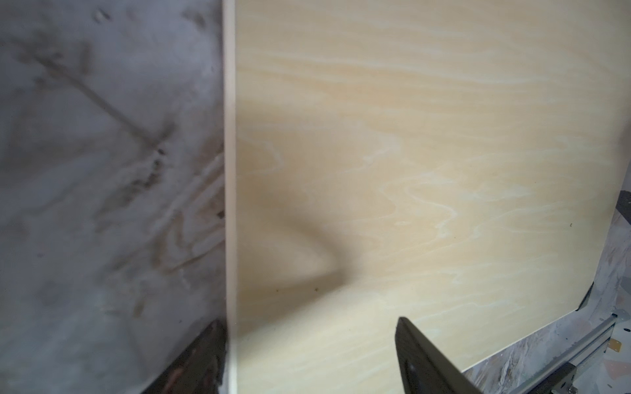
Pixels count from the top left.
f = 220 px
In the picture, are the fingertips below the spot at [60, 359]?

no

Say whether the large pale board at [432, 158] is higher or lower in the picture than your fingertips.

higher

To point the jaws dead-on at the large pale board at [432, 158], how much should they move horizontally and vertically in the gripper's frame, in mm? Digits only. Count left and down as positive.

-65, -54

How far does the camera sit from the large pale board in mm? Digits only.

120

